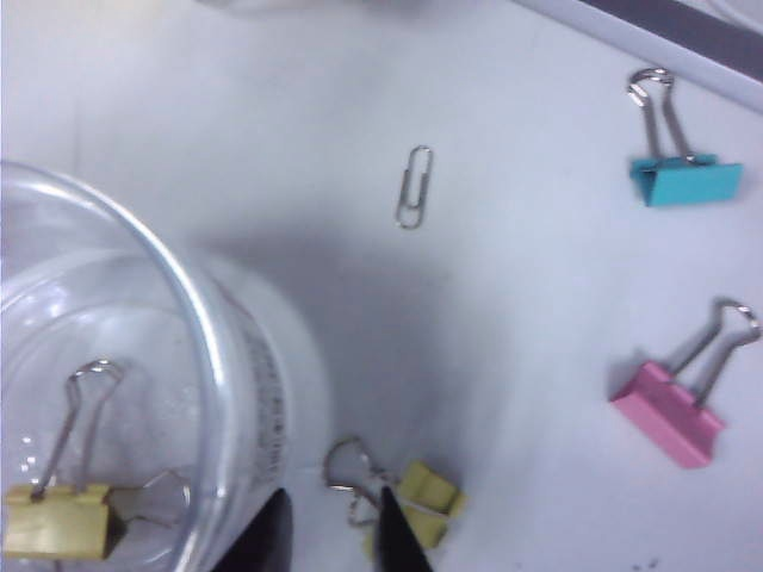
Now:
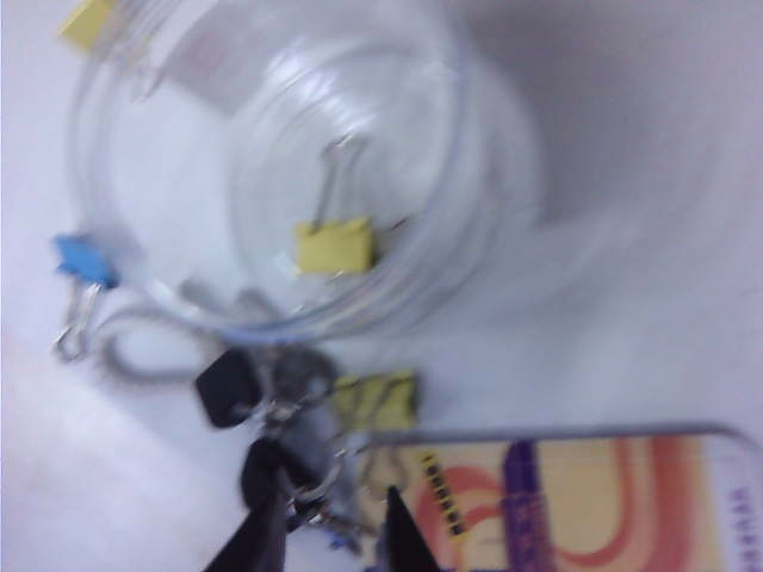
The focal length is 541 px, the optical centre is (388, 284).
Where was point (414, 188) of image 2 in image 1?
[181, 431]
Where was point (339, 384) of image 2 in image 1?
out of view
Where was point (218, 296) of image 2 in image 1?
out of view
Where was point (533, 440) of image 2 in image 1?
out of view
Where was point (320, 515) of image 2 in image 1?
out of view
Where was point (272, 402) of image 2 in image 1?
out of view
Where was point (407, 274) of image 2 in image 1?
[165, 546]
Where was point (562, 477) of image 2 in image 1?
out of view
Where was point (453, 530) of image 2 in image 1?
out of view
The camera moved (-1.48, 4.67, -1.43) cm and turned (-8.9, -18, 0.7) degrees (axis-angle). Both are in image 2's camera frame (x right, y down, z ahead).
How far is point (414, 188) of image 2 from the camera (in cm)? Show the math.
In image 1: (181, 431)
Lens distortion: small
Without the rotation = (181, 431) rotated by (8.9, 18, -0.7) degrees = (365, 338)
Shift in y = 338 - 188 = 150 px
Pixels from centre = 338 - 284 = 54 px
Depth = (focal length · move down - pixels from centre · move ahead) / shift = (541 · 4.67 - 54 · (-1.43)) / 150 = (2526.47 - (-77.22)) / 150 = 2603.69 / 150 = 17.4 cm
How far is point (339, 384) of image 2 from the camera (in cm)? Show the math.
In image 1: out of view, so can't triangulate
Estimated depth ≈ 17.6 cm
